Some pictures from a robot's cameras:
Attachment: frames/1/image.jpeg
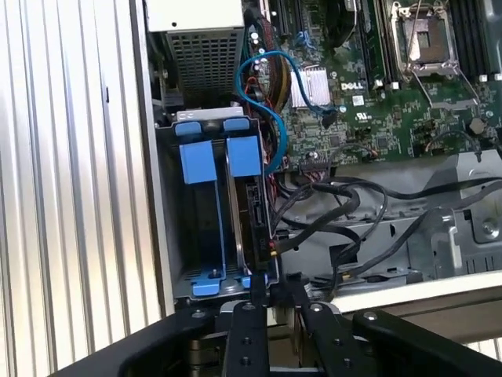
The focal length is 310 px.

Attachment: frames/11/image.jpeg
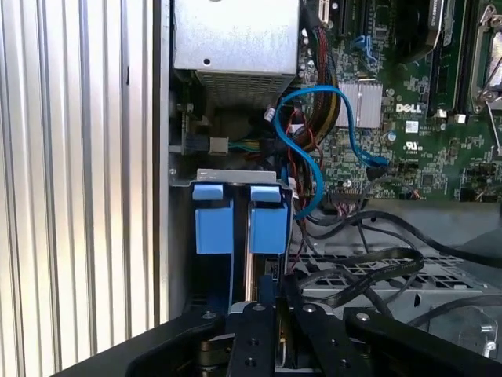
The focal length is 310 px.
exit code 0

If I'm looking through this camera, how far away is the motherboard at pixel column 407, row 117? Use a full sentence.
The distance between the lens and the motherboard at pixel column 407, row 117 is 0.309 m.
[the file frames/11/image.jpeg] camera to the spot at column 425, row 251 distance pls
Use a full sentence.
The camera sees the spot at column 425, row 251 at a depth of 0.332 m.
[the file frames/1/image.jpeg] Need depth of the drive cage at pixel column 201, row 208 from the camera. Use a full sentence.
From where the picture was taken, the drive cage at pixel column 201, row 208 is about 0.349 m away.
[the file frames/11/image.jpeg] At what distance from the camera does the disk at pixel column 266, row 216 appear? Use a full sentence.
As far as I can tell, the disk at pixel column 266, row 216 is 0.175 m from the camera.
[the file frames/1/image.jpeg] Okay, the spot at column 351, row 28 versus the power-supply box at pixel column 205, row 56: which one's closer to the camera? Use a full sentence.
Comparing the spot at column 351, row 28 with the power-supply box at pixel column 205, row 56, the nearer to the camera is the power-supply box at pixel column 205, row 56.
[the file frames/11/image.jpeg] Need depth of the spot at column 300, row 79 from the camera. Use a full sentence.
The spot at column 300, row 79 sits 0.281 m from the camera.
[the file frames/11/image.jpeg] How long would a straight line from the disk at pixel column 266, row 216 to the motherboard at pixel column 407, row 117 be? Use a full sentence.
The real-world distance between the disk at pixel column 266, row 216 and the motherboard at pixel column 407, row 117 is approximately 0.218 m.
